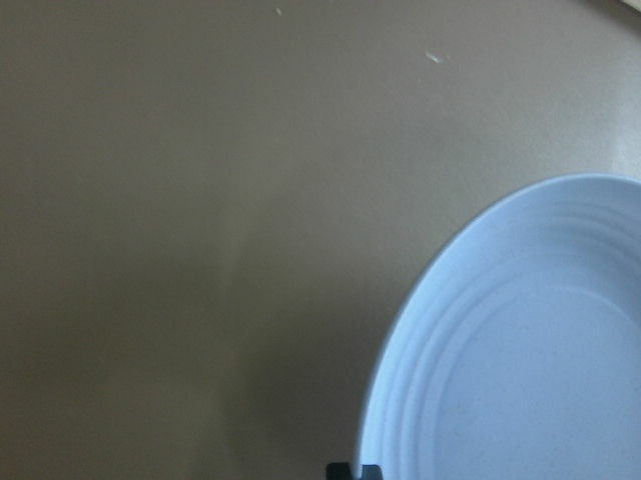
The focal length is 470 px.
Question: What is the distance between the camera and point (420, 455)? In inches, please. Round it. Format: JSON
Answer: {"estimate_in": 7}

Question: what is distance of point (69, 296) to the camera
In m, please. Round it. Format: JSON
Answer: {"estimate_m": 0.18}

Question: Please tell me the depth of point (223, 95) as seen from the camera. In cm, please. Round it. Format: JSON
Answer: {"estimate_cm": 21}

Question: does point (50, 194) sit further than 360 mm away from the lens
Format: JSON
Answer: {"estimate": false}

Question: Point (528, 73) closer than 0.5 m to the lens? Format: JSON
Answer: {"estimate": true}

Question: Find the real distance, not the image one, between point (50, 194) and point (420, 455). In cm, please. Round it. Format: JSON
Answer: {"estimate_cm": 18}

